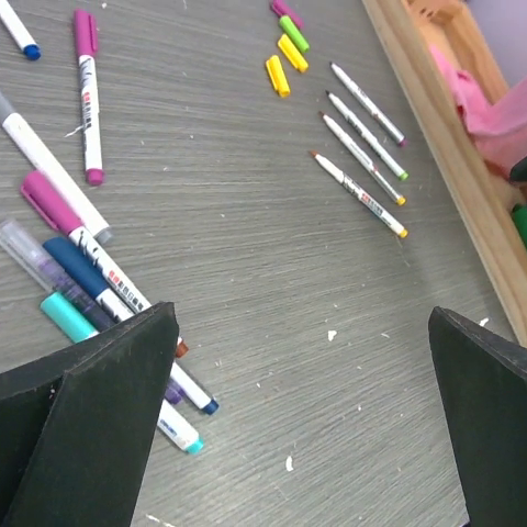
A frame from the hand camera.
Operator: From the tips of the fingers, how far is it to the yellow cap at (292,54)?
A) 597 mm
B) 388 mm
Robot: B)
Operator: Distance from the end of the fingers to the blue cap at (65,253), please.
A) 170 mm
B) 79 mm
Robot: A)
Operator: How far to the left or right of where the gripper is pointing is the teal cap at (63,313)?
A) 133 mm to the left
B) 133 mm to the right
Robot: A)
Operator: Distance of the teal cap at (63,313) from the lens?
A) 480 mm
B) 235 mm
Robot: B)
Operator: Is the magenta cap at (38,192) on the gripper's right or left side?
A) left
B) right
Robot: A)
